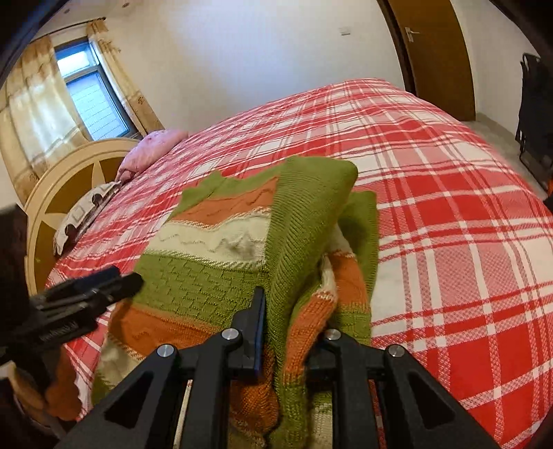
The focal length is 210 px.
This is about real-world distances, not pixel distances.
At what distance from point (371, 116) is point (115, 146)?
1.924 m

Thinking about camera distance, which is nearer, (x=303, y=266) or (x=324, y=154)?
(x=303, y=266)

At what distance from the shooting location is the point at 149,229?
36.2 cm

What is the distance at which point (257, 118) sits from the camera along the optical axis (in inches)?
29.06

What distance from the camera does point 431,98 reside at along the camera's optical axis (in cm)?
130.2

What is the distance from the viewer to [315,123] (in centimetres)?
41.9

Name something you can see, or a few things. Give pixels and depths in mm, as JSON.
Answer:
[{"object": "sweater", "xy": [214, 269], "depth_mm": 143}]

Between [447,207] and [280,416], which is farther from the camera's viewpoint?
[447,207]

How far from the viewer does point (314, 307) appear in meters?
0.088

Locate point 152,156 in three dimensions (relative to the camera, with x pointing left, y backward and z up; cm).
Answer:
(85.2, -117.9, 55.8)

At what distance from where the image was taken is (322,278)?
10.1 cm

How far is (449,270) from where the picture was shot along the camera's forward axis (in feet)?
0.350

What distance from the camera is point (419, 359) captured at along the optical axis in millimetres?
82

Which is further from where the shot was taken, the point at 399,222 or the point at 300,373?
the point at 399,222

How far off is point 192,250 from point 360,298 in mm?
131

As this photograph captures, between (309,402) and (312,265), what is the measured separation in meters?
0.067

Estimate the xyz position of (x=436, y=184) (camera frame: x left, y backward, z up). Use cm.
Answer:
(-15.3, -16.1, 5.2)

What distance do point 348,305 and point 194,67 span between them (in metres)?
2.474
